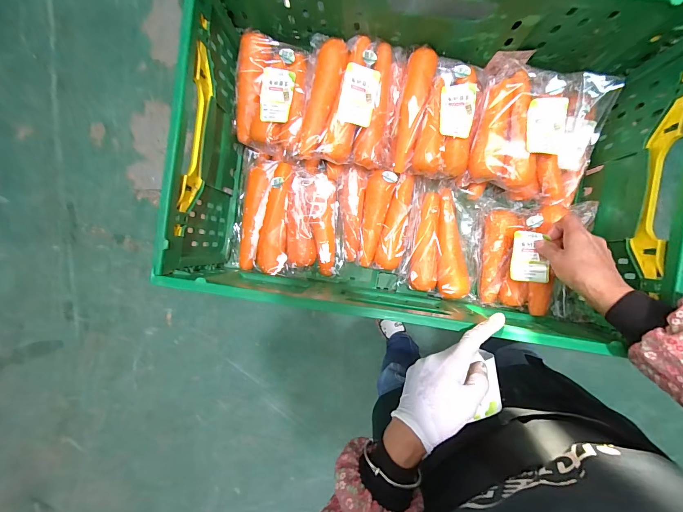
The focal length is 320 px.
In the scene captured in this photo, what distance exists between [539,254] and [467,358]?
0.232 metres

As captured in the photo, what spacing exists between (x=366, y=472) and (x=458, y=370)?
134mm

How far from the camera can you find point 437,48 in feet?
1.545

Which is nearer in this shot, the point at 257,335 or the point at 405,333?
the point at 405,333

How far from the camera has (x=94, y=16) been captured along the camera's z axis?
1126 millimetres

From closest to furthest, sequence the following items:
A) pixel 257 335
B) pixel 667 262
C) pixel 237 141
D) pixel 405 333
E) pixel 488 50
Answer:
1. pixel 667 262
2. pixel 488 50
3. pixel 237 141
4. pixel 405 333
5. pixel 257 335

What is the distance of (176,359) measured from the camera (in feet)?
3.994

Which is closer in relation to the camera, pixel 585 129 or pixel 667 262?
pixel 667 262

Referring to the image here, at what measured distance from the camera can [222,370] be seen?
1.235m

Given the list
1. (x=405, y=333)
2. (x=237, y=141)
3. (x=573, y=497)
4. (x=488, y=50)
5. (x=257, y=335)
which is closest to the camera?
(x=573, y=497)

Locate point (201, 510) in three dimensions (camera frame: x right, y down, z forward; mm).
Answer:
(-538, 980, 1218)

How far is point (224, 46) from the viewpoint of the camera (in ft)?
1.517

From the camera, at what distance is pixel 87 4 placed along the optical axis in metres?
1.115

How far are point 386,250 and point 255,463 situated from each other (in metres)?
1.144

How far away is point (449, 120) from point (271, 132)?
0.269 m

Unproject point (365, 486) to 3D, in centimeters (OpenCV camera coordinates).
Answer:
(2.3, 21.8, 29.8)

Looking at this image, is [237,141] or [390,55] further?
[237,141]

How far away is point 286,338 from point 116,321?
26.01 inches

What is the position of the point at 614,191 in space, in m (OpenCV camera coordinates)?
(0.391, -0.092, 0.451)

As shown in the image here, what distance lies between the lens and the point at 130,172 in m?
1.165

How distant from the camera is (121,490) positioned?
4.380ft

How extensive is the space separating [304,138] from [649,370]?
48.5 cm

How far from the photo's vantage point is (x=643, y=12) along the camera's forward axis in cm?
35.7
